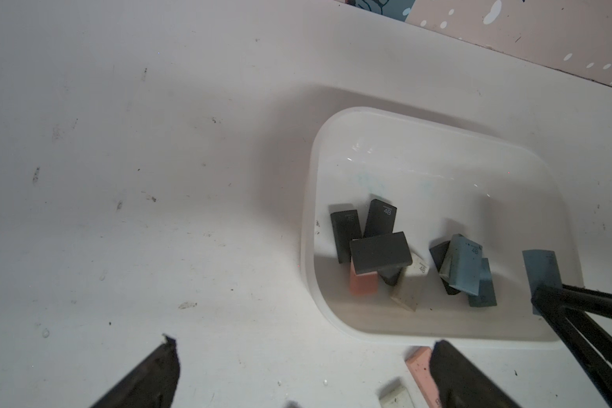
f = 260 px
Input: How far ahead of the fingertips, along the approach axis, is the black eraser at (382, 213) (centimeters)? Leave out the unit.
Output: 16.0
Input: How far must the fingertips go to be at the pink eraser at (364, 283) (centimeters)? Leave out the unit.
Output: 14.3
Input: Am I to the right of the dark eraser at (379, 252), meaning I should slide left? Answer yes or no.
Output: no
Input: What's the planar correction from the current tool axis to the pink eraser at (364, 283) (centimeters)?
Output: right 5.4, down 7.2
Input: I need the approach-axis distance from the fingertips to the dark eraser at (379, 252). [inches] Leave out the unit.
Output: 4.3
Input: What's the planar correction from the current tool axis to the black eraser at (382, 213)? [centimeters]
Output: right 7.8, down 3.4
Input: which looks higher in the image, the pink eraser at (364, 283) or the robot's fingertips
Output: the pink eraser at (364, 283)
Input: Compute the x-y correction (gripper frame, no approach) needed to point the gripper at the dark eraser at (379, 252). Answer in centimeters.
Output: right 6.3, down 3.9
